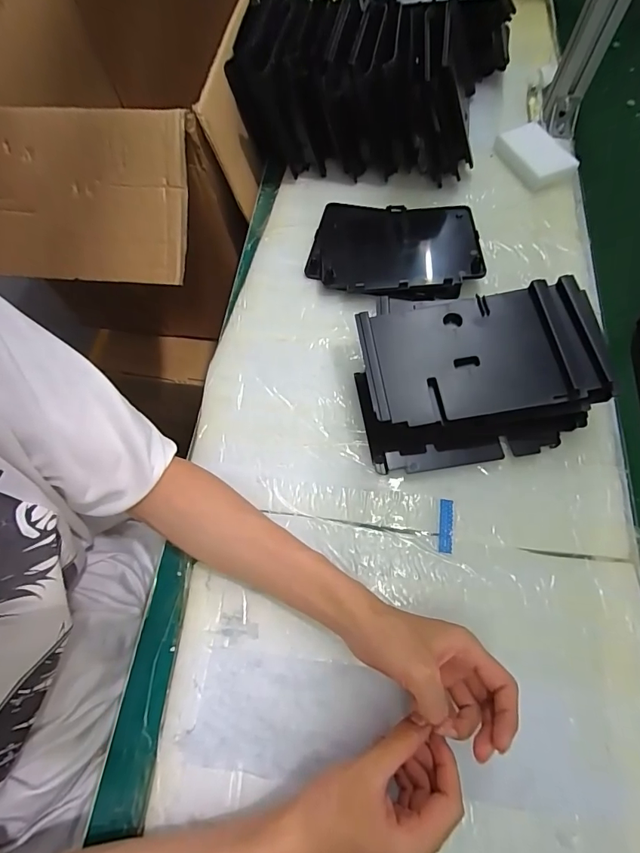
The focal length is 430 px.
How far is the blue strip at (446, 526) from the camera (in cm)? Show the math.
Endpoints: (446, 499), (444, 554)
Actual size ≈ 5.1 cm
Size in pixels = √((446 - 444)² + (554 - 499)²) = 55 px
Distance from the camera = focal length × actual size / size in pixels = 430 × 5.1 / 55 = 39.9 cm
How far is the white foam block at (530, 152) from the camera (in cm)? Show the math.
Endpoints: (510, 129), (558, 182)
Actual size ≈ 9.6 cm
Size in pixels = √((558 - 510)² + (182 - 129)²) = 72 px
Distance from the camera = focal length × actual size / size in pixels = 430 × 9.6 / 72 = 57.3 cm
